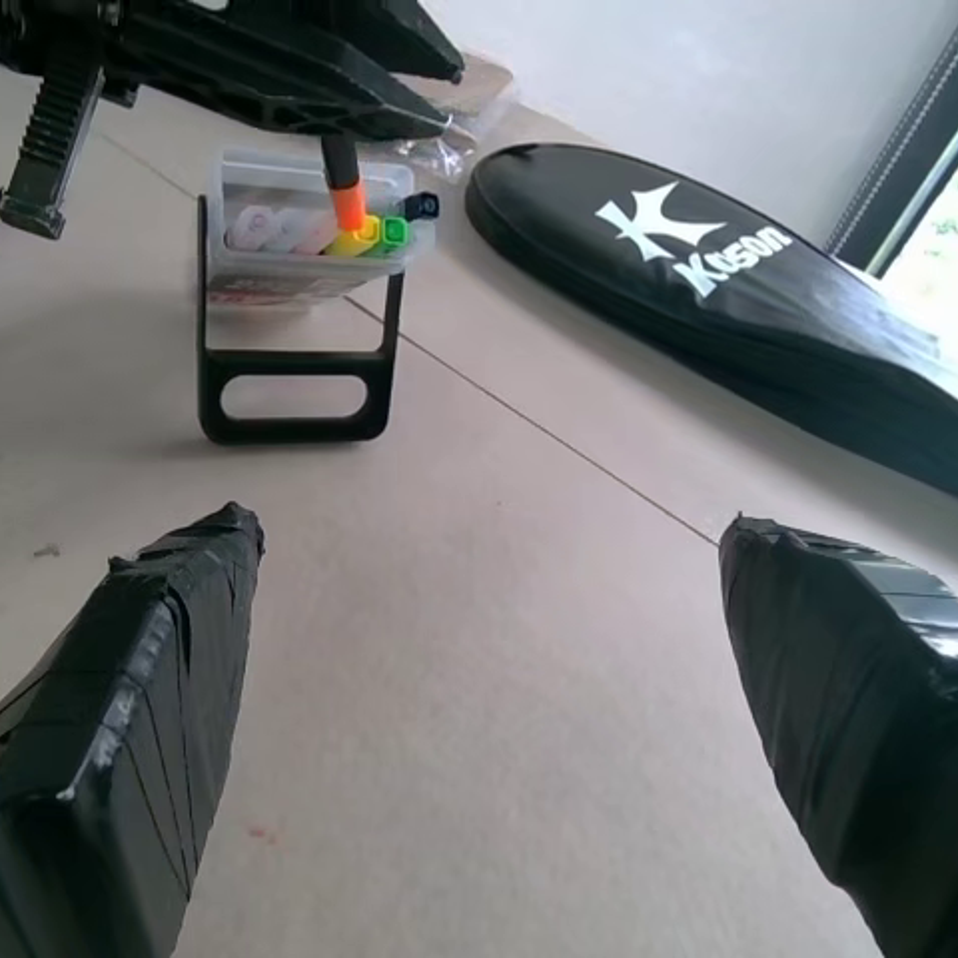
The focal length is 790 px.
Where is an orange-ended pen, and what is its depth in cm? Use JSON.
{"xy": [344, 180], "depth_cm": 24.5}
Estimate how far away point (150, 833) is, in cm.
6.4
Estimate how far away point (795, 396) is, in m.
0.42
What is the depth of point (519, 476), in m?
0.35
